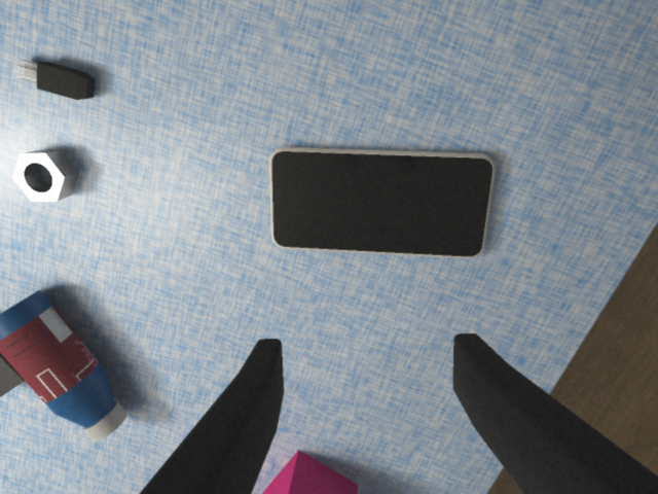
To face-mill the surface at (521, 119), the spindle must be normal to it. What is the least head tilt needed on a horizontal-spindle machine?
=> approx. 90 degrees
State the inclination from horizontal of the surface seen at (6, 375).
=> approx. 0 degrees
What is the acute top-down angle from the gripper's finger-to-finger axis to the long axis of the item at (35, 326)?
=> approx. 61 degrees
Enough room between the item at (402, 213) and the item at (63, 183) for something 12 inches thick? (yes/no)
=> no
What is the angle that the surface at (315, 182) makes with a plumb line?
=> approx. 90 degrees
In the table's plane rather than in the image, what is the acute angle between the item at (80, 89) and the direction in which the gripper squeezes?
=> approx. 16 degrees
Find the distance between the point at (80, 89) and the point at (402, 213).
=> approx. 9 inches
